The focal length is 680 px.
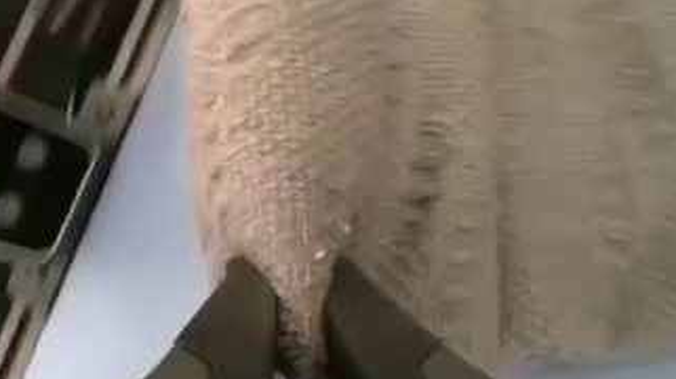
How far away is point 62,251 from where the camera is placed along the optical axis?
0.715 feet

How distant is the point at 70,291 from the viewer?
218 mm

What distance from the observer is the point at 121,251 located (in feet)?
0.701

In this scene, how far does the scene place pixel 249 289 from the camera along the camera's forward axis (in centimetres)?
9.1

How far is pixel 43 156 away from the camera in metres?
0.204

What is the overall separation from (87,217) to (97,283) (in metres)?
0.023

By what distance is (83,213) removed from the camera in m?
0.219

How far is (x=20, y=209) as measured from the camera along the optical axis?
0.203 metres

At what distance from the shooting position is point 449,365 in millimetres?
74

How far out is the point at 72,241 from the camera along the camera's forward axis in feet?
0.720

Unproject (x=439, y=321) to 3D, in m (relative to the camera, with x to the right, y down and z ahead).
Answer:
(0.018, 0.024, 0.133)

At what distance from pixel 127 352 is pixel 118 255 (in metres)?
0.031

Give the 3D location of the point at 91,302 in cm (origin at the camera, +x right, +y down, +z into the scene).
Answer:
(-8.0, 3.7, 21.3)

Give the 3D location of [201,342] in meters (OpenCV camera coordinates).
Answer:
(-0.015, 0.017, 0.074)
